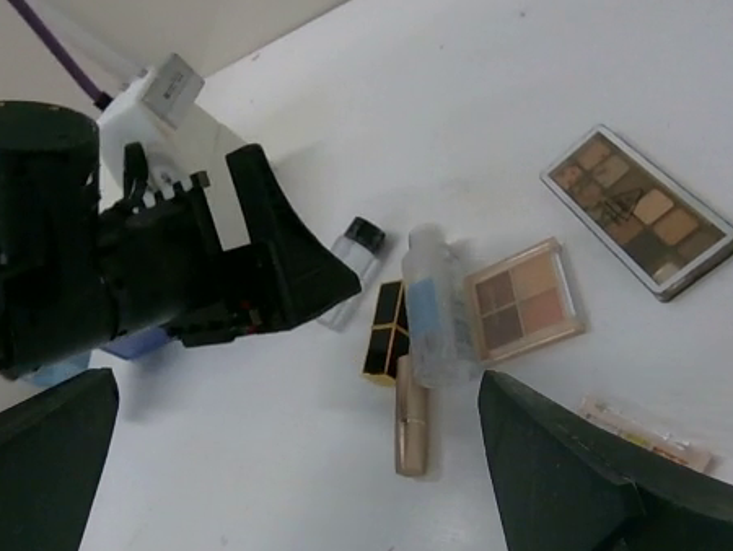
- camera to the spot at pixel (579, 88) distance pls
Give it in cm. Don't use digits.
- forty-eight centimetres
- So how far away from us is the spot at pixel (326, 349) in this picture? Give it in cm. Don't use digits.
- fifty-two centimetres
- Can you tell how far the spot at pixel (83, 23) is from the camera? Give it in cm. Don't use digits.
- ninety-three centimetres
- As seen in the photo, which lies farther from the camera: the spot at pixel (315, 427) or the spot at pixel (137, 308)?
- the spot at pixel (315, 427)
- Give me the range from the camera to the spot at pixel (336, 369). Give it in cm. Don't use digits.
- fifty centimetres
